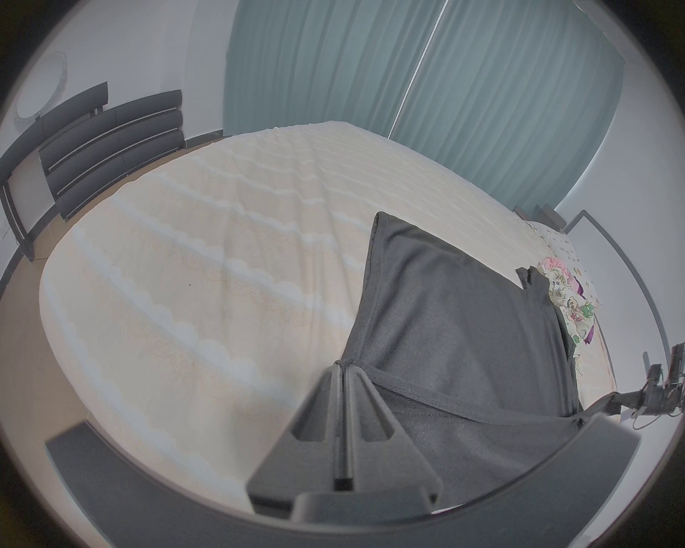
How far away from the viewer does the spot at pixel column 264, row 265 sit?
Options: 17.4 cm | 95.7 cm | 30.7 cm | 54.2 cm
17.4 cm
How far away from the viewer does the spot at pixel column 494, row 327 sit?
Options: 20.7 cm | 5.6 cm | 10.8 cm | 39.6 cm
20.7 cm
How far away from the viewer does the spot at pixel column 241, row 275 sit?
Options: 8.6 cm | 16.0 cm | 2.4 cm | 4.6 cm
16.0 cm
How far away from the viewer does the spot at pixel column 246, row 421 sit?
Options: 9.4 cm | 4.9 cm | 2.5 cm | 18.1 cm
9.4 cm
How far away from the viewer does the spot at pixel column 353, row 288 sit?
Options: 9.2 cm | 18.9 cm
18.9 cm
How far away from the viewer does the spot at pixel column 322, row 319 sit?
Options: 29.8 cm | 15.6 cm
15.6 cm
